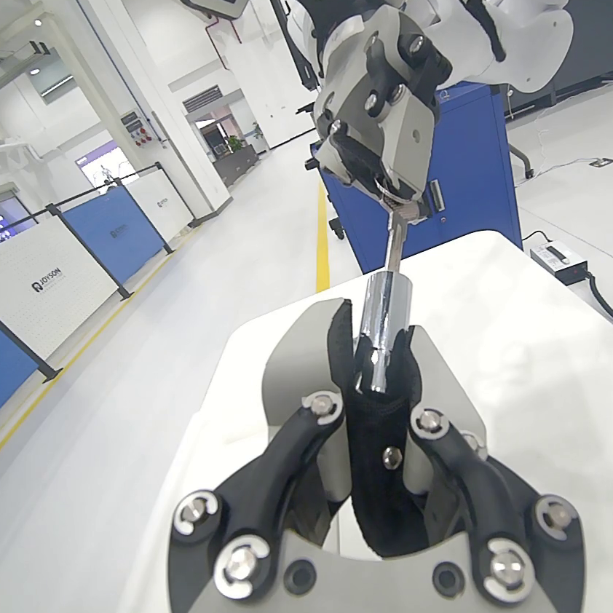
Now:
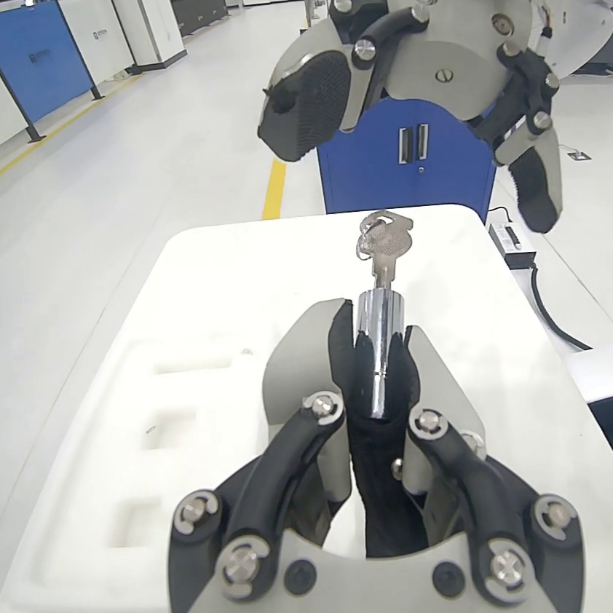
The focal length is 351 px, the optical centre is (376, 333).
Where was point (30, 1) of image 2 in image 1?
[103, 190]
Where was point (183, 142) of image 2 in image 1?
[241, 266]
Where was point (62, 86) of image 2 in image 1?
[141, 250]
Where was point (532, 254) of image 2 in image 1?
[583, 264]
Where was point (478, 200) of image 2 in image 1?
[506, 227]
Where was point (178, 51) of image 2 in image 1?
[226, 199]
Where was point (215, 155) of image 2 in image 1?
[268, 269]
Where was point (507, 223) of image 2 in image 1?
[548, 244]
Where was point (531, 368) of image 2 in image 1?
[595, 354]
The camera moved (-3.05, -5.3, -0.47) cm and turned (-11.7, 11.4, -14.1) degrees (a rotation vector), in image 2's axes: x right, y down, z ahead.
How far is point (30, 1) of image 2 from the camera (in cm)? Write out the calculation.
In image 1: (103, 190)
Lens distortion: too large to triangulate
Depth ≈ 305.3 cm
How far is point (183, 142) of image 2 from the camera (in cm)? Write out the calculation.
In image 1: (241, 266)
Lens distortion: too large to triangulate
Depth ≈ 273.6 cm
